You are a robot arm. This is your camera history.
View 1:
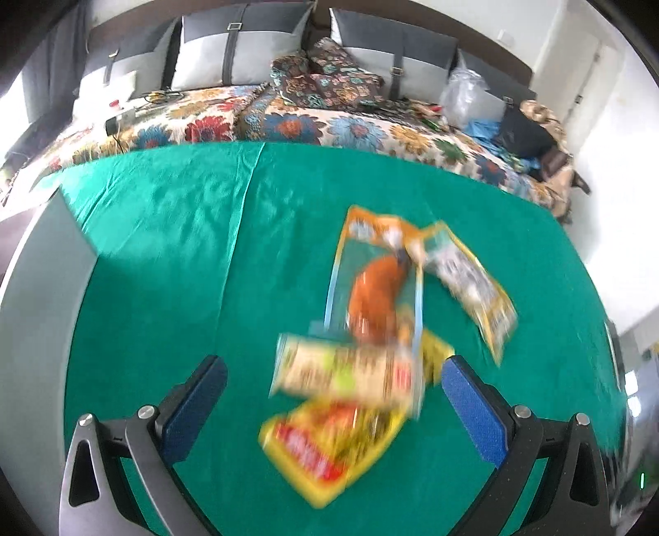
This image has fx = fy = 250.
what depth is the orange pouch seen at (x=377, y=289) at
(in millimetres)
~207 mm
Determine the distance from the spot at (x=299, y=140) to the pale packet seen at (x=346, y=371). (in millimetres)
~605 mm
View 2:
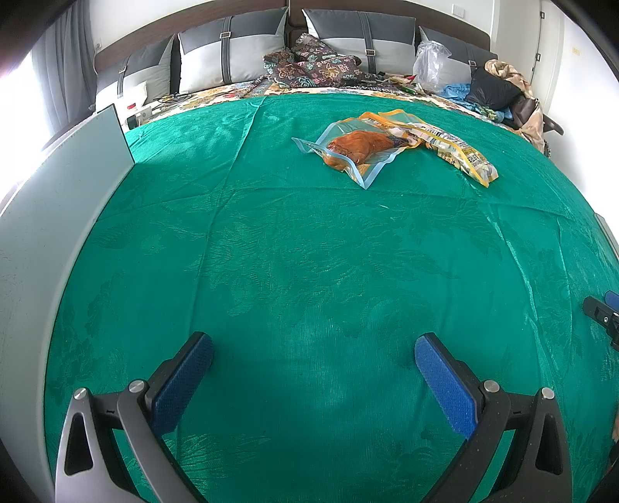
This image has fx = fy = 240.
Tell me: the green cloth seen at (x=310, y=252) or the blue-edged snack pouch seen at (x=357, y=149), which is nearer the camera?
The green cloth
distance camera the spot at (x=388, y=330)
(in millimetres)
~115 mm
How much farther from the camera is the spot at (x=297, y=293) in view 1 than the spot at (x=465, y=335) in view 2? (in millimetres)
102 mm
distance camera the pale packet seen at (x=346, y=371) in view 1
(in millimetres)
~154 mm
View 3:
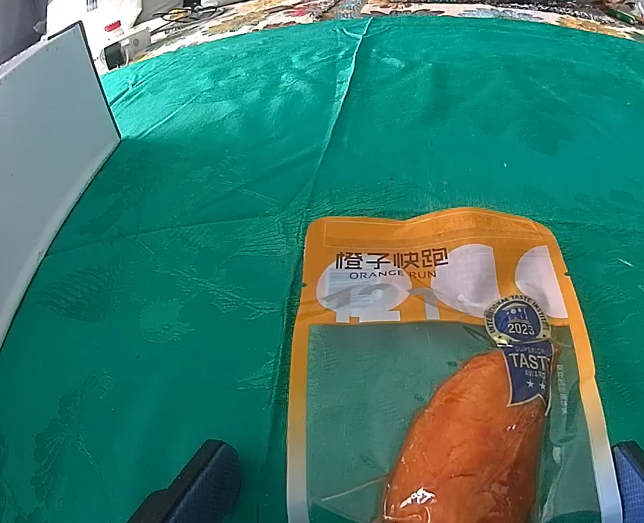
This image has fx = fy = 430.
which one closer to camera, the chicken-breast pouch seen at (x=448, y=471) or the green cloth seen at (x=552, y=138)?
The chicken-breast pouch
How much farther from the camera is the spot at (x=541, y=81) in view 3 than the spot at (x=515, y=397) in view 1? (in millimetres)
64 mm
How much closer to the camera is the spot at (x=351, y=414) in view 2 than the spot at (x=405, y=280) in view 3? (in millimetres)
42 mm
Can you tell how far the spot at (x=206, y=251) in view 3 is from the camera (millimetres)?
~176 mm
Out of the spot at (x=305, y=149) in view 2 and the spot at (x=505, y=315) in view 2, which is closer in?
The spot at (x=505, y=315) in view 2
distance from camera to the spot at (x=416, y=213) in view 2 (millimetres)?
~168 mm
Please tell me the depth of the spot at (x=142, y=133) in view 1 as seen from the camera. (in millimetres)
~467 mm
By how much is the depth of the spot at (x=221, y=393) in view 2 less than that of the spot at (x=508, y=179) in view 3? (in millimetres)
82 mm
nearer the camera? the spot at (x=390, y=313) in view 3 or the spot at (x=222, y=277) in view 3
The spot at (x=390, y=313) in view 3
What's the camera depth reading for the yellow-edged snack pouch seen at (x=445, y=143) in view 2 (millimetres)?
~204 mm
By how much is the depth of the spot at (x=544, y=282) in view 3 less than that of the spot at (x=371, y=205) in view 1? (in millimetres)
169 mm
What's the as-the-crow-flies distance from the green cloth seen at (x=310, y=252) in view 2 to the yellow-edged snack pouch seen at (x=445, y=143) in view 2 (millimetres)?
~202 mm
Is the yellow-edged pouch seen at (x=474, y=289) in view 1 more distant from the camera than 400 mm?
Nope
